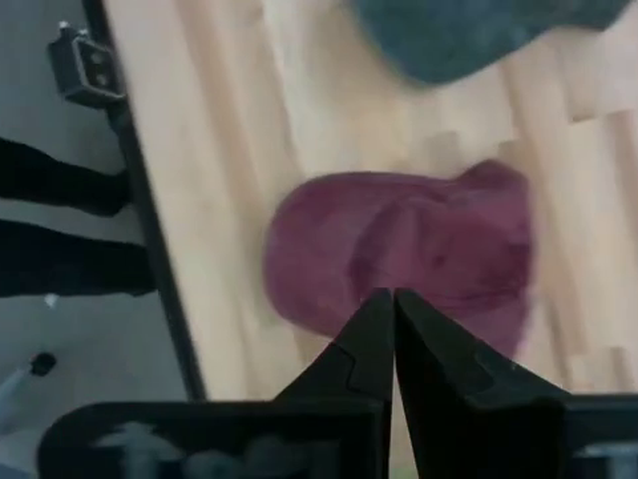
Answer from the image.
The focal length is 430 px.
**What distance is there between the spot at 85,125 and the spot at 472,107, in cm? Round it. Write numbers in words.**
One hundred thirty centimetres.

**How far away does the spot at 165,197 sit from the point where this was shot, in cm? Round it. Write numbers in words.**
Forty-one centimetres.

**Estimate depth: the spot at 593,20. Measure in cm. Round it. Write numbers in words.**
Thirty-one centimetres.

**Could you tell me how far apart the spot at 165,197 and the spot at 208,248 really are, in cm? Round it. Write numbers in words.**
Six centimetres.

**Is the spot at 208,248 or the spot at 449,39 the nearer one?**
The spot at 449,39.

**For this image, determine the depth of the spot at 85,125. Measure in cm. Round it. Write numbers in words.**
One hundred thirty-four centimetres.

